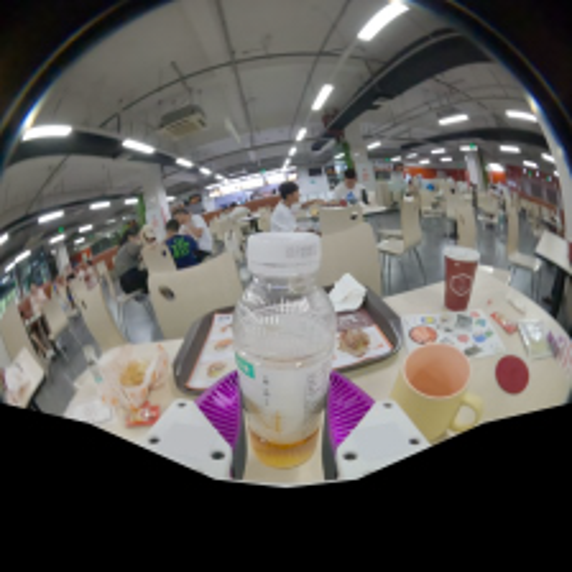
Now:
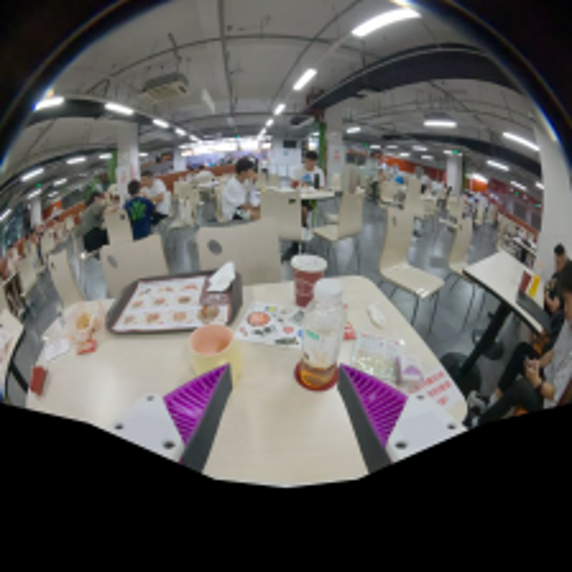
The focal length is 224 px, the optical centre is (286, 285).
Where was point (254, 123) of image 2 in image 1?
[276, 155]
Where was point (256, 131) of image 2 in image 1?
[280, 163]
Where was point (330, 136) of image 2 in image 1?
[355, 155]
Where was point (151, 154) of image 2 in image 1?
[179, 198]
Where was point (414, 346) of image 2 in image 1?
[549, 321]
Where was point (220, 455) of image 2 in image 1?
out of view
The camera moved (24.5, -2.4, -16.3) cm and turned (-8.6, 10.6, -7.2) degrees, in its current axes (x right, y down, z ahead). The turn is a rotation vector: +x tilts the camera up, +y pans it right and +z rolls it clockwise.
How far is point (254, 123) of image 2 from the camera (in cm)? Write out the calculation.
Same point in image 1: (276, 155)
Lens distortion: too large to triangulate
Estimated depth ≈ 628.9 cm
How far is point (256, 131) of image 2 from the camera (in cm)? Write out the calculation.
Same point in image 1: (280, 163)
Lens distortion: too large to triangulate
Estimated depth ≈ 648.9 cm
